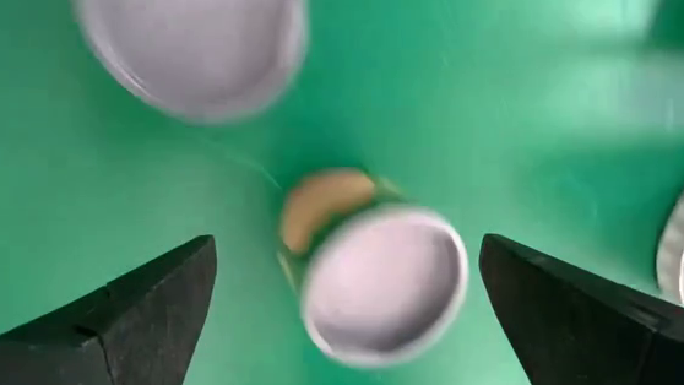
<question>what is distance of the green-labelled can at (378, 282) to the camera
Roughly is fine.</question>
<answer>Looks like 0.16 metres.</answer>
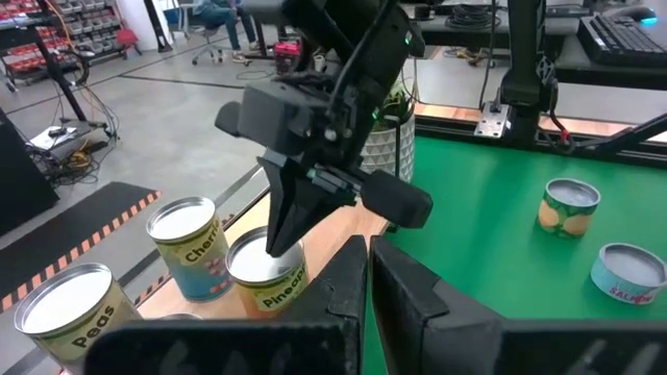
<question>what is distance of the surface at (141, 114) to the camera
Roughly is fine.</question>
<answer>Looks like 3.49 metres.</answer>
